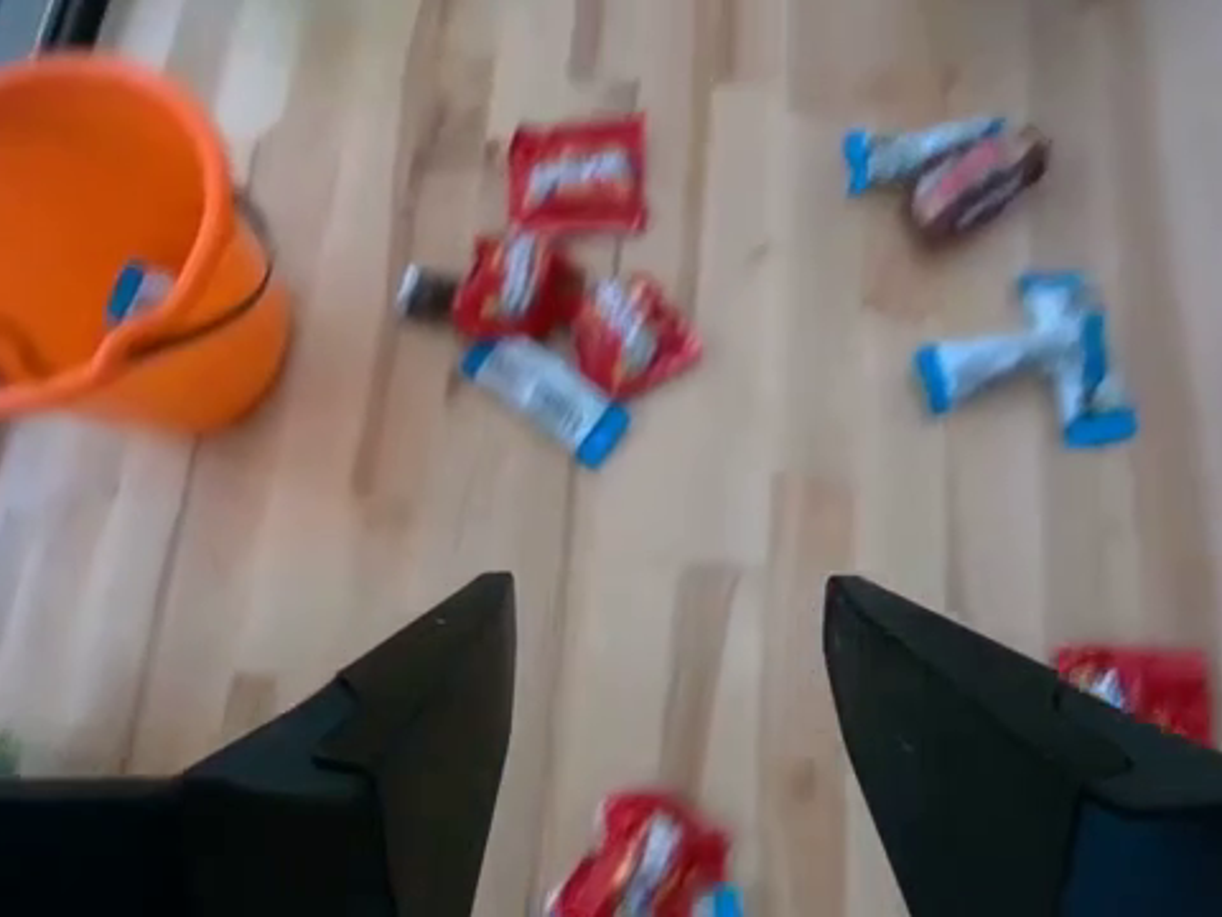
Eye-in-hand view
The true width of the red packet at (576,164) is 77 millimetres.
